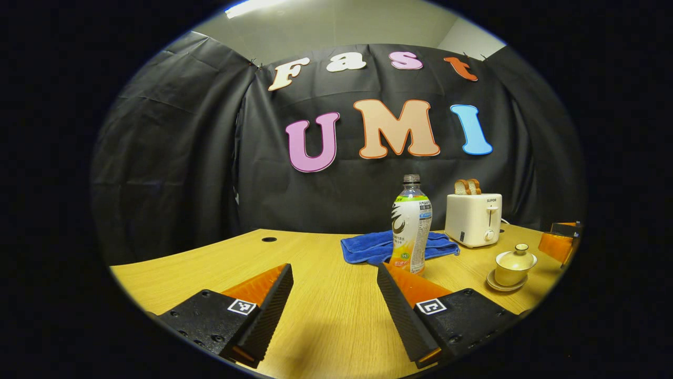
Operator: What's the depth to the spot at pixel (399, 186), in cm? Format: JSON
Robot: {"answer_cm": 62.7}
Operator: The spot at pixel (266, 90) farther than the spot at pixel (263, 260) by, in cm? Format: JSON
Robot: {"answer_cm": 41.8}
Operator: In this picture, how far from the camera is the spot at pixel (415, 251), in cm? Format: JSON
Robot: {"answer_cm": 21.4}
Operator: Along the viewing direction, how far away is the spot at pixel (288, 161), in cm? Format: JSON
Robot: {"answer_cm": 74.6}
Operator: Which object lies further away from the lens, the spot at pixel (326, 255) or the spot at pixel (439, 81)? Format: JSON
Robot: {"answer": "spot at pixel (439, 81)"}
